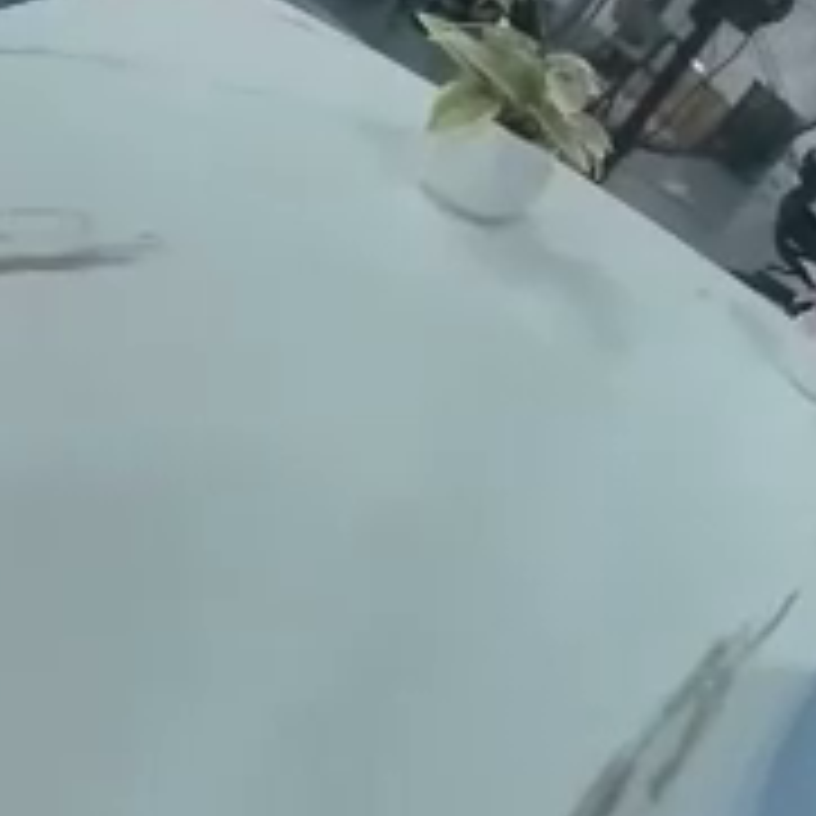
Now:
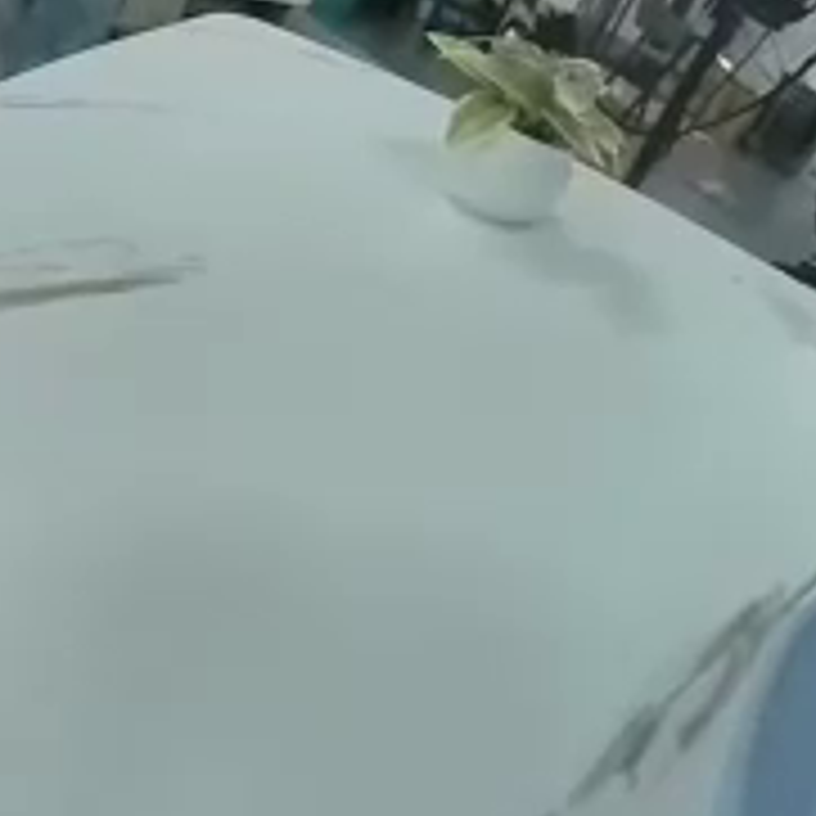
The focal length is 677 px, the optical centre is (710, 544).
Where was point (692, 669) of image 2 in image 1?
[660, 715]
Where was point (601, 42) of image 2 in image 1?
[575, 31]
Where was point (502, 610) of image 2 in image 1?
[473, 650]
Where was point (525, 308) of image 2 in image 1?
[497, 315]
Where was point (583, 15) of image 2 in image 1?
[559, 2]
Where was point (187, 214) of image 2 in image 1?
[149, 186]
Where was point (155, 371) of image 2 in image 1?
[107, 366]
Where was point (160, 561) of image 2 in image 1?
[109, 588]
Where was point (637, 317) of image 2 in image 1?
[608, 330]
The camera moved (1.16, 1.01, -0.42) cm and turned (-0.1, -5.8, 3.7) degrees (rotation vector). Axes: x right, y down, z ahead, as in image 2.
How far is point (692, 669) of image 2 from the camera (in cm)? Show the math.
Same point in image 1: (660, 715)
Lens distortion: small
Corrected for the turn = (660, 715) rotated by (0.1, 5.8, -3.7) degrees = (740, 714)
Shift in x = 740 - 692 = 48 px
Pixels from centre = 740 - 710 = 30 px
Depth = (focal length × move right - pixels from centre × move ahead) / shift = (677 × 1.16 - 30 × (-0.42)) / 48 = (785.32 - (-12.6)) / 48 = 797.92 / 48 = 16.6 cm
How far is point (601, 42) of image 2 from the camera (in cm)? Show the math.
Same point in image 1: (575, 31)
Lens distortion: too large to triangulate
Estimated depth ≈ 306.7 cm
